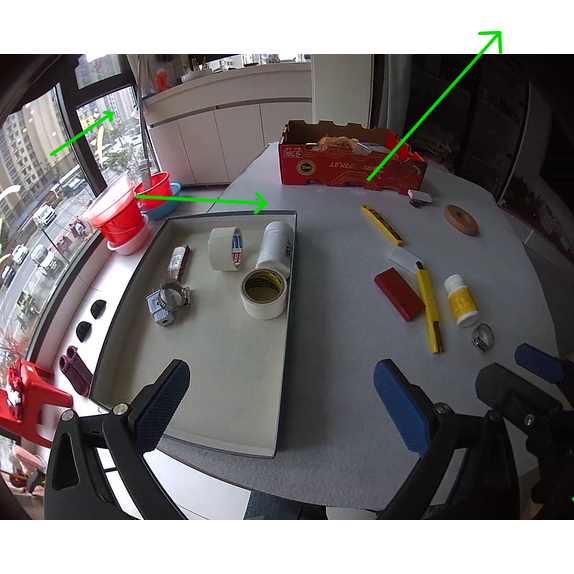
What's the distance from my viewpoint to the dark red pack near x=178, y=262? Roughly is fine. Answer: about 0.27 m
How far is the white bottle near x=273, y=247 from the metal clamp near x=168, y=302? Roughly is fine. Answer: about 0.14 m
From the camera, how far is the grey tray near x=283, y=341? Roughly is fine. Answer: about 0.22 m
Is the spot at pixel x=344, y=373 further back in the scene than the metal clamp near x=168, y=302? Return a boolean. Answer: false
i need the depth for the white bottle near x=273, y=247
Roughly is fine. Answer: about 0.24 m
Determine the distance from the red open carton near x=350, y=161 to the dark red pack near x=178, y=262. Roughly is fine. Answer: about 0.34 m
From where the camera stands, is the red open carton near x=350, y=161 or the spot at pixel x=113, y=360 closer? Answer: the spot at pixel x=113, y=360
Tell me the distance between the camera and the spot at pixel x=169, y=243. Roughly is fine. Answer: about 0.31 m
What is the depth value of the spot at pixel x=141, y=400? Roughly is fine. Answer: about 0.07 m
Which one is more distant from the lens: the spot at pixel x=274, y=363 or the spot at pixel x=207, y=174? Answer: the spot at pixel x=207, y=174
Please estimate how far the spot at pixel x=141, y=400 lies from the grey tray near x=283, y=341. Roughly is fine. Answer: about 0.16 m
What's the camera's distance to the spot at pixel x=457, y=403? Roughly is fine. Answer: about 0.16 m
